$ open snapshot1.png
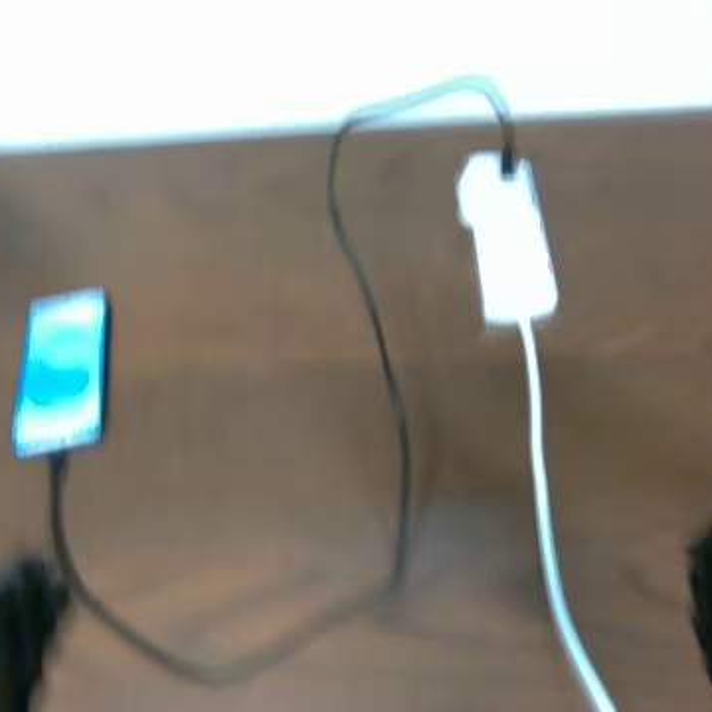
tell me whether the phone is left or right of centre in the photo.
left

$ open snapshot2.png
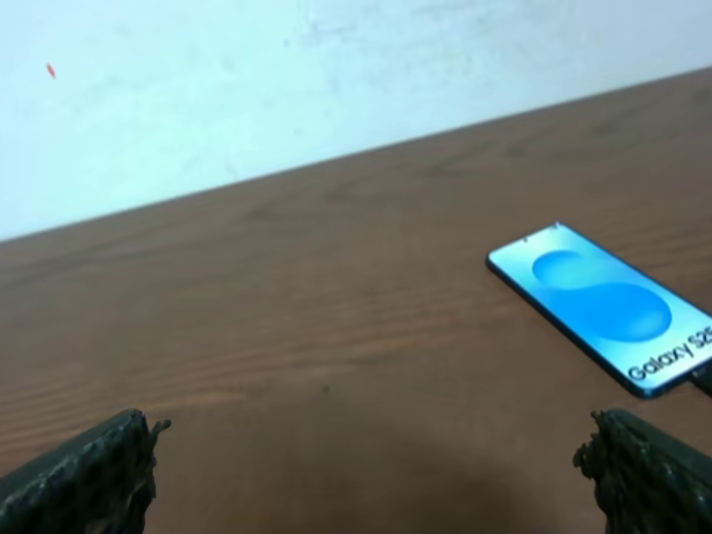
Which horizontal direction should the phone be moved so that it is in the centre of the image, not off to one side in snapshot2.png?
left

